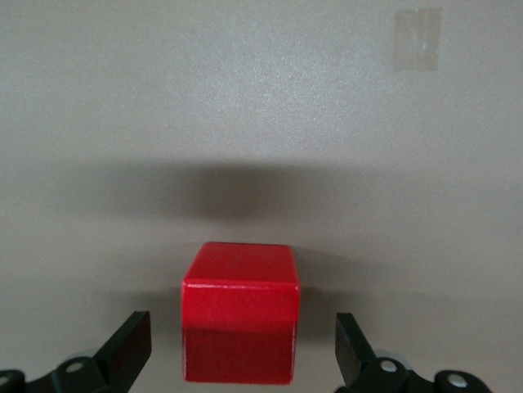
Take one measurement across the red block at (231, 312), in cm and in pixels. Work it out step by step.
Physical size ≈ 4.9 cm
Opposite edges: (182, 311), (297, 315)
Apparent size = √((297 - 182)² + (315 - 311)²) = 115 px
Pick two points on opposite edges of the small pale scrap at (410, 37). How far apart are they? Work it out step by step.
Physical size ≈ 2.2 cm
Opposite edges: (394, 37), (438, 39)
Apparent size = √((438 - 394)² + (39 - 37)²) = 44 px
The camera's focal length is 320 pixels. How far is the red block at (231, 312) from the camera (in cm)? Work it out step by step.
Distance = focal length × physical size / apparent size = 320 × 4.9 / 115 = 13.6 cm
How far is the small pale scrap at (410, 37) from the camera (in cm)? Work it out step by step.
Distance = focal length × physical size / apparent size = 320 × 2.2 / 44 = 16.0 cm
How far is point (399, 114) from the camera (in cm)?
16.3
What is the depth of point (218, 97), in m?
0.161
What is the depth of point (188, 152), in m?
0.167
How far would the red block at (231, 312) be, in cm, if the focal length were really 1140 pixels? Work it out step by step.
Distance = focal length × physical size / apparent size = 1140 × 4.9 / 115 = 48.6 cm
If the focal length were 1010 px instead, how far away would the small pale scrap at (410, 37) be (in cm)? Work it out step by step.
Distance = focal length × physical size / apparent size = 1010 × 2.2 / 44 = 50.5 cm
